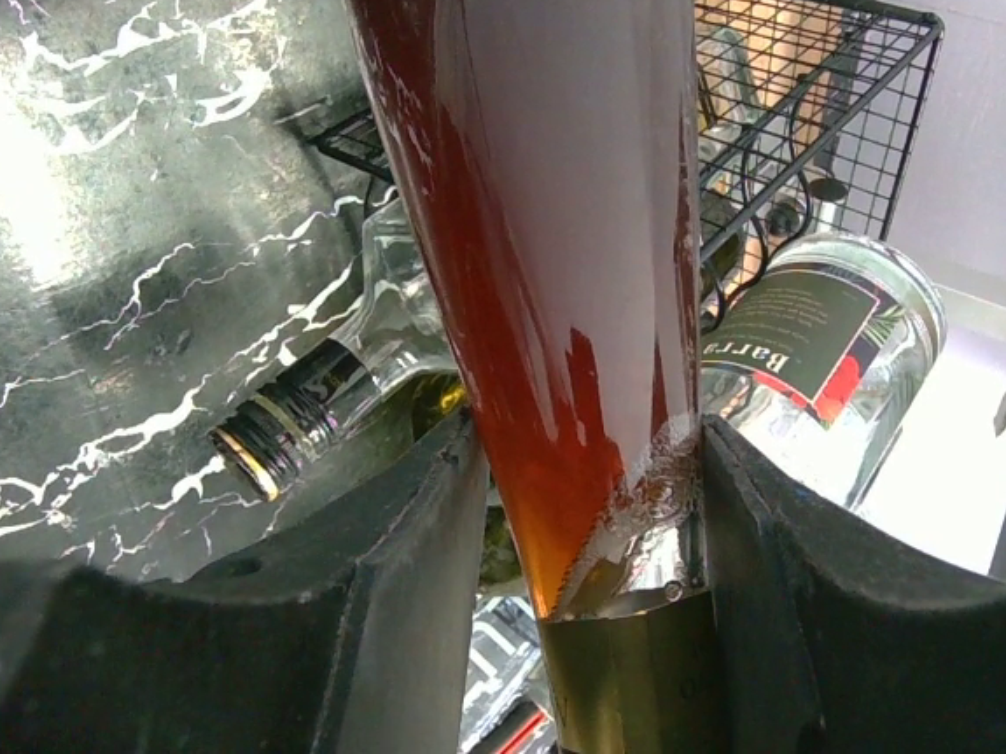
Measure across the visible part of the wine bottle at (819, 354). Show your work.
True size ≈ 8.4 cm
Endpoints: (730, 310), (910, 400)
Size in pixels = √((910 - 730)² + (400 - 310)²) = 201 px
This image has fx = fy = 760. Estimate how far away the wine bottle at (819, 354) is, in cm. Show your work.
Depth = focal length · true size / size in pixels = 760 · 8.4 / 201 = 31.8 cm
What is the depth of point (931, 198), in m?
0.669
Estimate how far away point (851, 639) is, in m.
0.058
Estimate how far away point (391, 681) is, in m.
0.081
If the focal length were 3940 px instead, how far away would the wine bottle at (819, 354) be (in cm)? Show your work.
Depth = focal length · true size / size in pixels = 3940 · 8.4 / 201 = 164.7 cm
